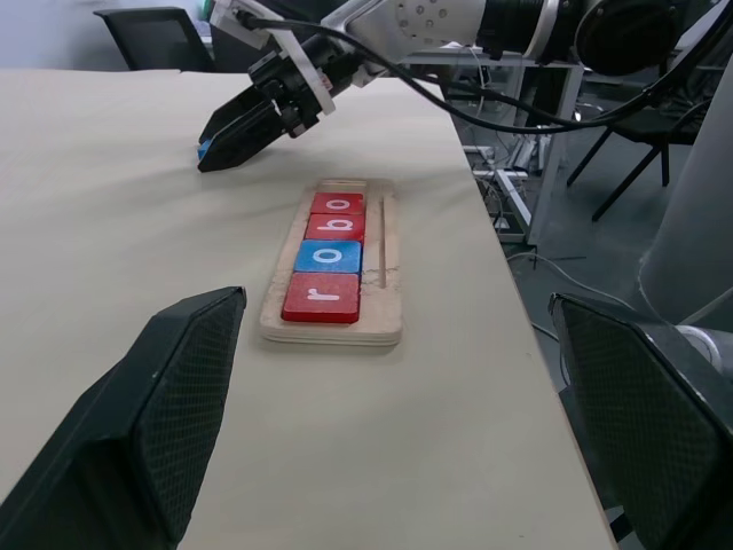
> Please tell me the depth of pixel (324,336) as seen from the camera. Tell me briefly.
Close to 19.1 centimeters.
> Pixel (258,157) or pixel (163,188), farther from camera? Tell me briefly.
Pixel (258,157) is further away.
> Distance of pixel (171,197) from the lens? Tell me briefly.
About 32.0 centimeters from the camera.
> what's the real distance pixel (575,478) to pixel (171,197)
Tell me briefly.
Just about 29.8 centimeters.
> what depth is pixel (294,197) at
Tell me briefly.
Roughly 32.5 centimeters.
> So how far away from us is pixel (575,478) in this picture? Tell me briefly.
I'd estimate 14.5 centimeters.
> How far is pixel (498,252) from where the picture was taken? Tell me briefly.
Close to 27.0 centimeters.
